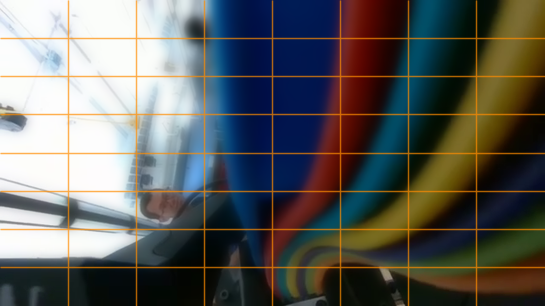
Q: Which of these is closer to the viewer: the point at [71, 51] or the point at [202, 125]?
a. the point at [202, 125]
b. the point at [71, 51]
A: b.
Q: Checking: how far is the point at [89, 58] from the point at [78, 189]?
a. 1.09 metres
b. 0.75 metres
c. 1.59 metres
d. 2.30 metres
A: c.
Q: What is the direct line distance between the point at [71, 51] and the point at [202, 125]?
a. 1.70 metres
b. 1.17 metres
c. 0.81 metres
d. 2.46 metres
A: d.
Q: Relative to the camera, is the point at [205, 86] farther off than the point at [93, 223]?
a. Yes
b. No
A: a.
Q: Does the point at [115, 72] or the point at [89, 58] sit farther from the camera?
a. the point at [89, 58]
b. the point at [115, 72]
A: b.
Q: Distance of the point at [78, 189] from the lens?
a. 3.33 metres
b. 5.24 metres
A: a.
